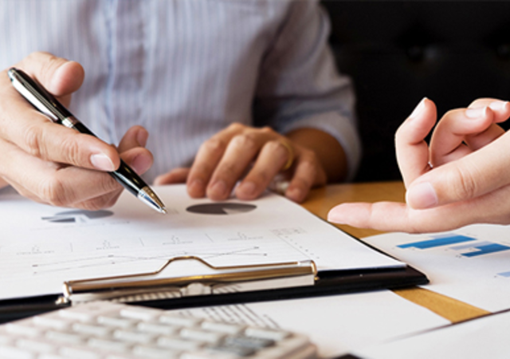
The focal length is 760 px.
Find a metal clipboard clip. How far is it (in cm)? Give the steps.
Location: (190, 282)
Edges: (64, 291), (315, 272)
Apparent span = √((315 - 64)² + (291 - 272)²) = 252 px
Real span ≈ 11.0 cm
Distance = focal length · real span / apparent span = 760 · 11.0 / 252 = 33.2 cm
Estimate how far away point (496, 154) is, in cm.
34.9
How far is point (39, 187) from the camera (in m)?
0.424
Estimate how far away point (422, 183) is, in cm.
35.4
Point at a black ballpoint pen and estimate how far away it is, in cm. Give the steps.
Location: (75, 124)
Edges: (9, 69), (166, 211)
Apparent span = √((166 - 9)² + (211 - 69)²) = 212 px
Real span ≈ 12.0 cm
Distance = focal length · real span / apparent span = 760 · 12.0 / 212 = 43.0 cm
